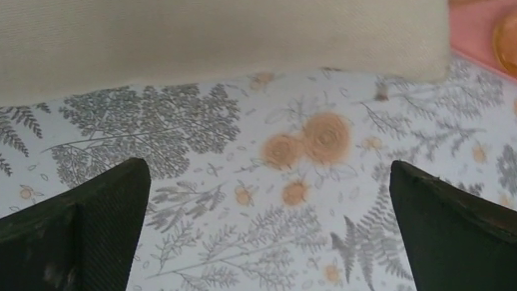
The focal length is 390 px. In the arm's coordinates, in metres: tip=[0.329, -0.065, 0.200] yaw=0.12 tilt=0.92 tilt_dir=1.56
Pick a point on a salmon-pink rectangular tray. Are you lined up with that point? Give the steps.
Salmon-pink rectangular tray: pixel (471, 21)
Where the gripper would land if it went straight down: (235, 147)
Offset right in the picture ≈ 0.222 m
Offset up in the picture ≈ 0.117 m
Picture right, in the arm's axes = (cos(yaw), sin(yaw)) = (cos(0.12), sin(0.12)) = (0.993, 0.120)
Picture up, in the arm's axes = (-sin(yaw), cos(yaw)) = (-0.120, 0.993)
Move = offset right × picture right + offset up × picture up = 0.222 × (0.993, 0.120) + 0.117 × (-0.120, 0.993) = (0.206, 0.143) m
Goal = tip + move = (0.329, -0.065) + (0.206, 0.143) = (0.535, 0.078) m
Length of the move = √(0.206² + 0.143²) = 0.251 m
Lined up (within 0.02 m)? 0.251 ≥ 0.02, so no
